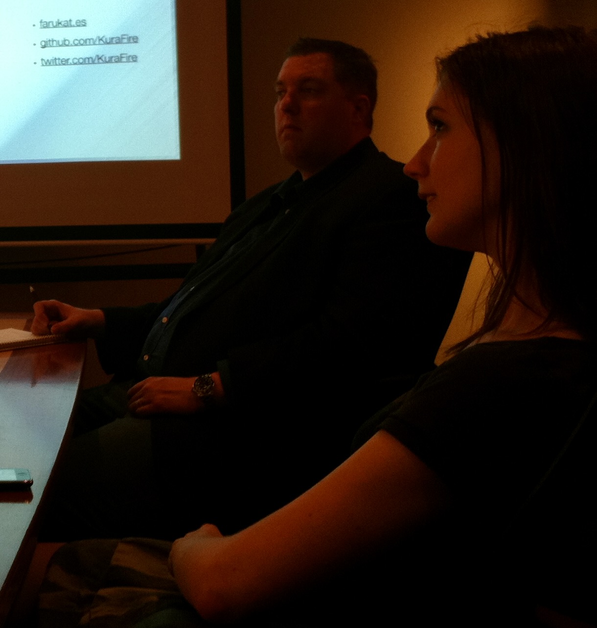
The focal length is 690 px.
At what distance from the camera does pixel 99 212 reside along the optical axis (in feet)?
8.11

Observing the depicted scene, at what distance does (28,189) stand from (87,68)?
48 centimetres

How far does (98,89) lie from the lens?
2434mm

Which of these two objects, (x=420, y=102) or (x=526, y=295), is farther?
(x=420, y=102)

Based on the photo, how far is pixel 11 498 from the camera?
0.71 metres

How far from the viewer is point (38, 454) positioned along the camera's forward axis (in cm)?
84

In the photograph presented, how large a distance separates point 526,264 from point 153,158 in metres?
1.96

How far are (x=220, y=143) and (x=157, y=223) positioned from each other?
365 millimetres

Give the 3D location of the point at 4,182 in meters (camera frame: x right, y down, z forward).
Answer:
(-1.05, -0.47, 2.45)

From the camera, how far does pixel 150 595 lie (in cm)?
73

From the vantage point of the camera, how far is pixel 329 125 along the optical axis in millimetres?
1796

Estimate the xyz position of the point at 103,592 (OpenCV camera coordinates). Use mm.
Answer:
(-207, 296, 729)

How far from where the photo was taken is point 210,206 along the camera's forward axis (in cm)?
248

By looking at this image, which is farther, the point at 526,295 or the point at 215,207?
the point at 215,207

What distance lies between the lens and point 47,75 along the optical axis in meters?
2.42

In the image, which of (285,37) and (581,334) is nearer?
(581,334)

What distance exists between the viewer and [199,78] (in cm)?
241

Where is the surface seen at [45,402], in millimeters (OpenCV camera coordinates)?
(-395, 138, 1070)

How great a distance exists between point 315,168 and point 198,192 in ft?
2.49

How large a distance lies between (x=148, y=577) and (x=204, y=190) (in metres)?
1.87

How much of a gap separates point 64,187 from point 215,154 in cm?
55
